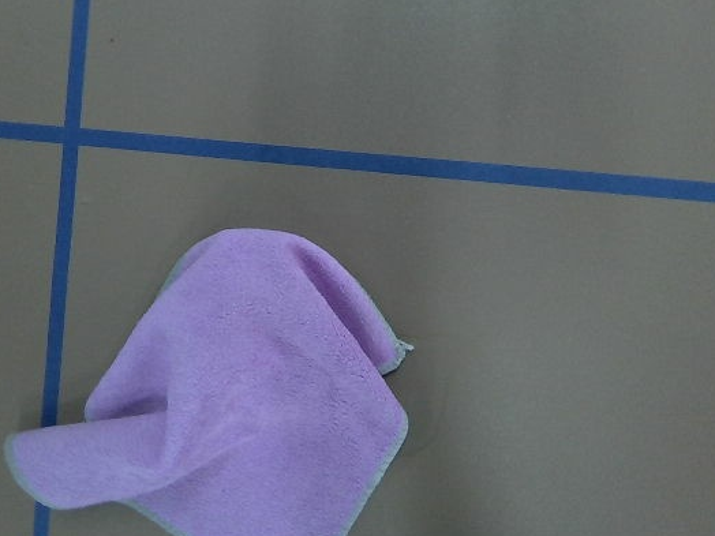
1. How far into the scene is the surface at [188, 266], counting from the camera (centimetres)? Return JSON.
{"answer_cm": 32.5}
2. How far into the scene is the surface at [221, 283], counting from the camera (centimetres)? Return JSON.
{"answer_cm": 31.3}
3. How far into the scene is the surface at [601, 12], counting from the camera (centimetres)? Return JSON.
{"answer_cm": 32.4}
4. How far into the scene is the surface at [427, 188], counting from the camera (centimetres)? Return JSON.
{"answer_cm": 34.2}
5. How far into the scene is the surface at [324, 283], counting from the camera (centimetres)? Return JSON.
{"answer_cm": 33.8}
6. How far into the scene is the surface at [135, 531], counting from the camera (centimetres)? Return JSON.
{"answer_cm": 38.2}
